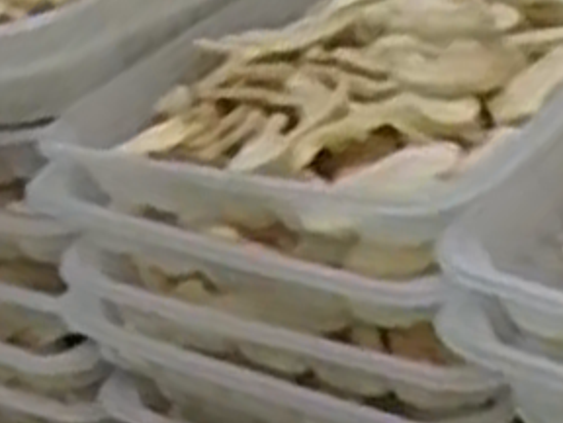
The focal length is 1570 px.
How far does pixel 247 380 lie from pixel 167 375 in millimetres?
36

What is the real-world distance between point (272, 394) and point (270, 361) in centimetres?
1.1

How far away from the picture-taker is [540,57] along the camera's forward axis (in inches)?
19.46

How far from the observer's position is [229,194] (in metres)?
0.463

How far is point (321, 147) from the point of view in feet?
1.537

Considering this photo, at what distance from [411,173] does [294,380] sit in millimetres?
77

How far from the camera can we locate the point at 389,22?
1.740ft

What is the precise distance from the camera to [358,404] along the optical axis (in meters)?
0.473

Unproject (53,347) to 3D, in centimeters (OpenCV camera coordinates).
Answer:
(-8.5, 5.1, 58.0)

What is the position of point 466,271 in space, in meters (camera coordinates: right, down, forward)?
(0.047, 0.015, 0.406)

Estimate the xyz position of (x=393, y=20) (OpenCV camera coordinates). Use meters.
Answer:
(0.037, -0.064, 0.529)

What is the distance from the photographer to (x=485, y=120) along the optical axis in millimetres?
476

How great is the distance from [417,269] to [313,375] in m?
0.056

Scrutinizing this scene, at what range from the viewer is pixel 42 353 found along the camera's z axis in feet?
1.917

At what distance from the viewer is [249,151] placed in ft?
1.522

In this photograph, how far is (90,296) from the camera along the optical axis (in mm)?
510
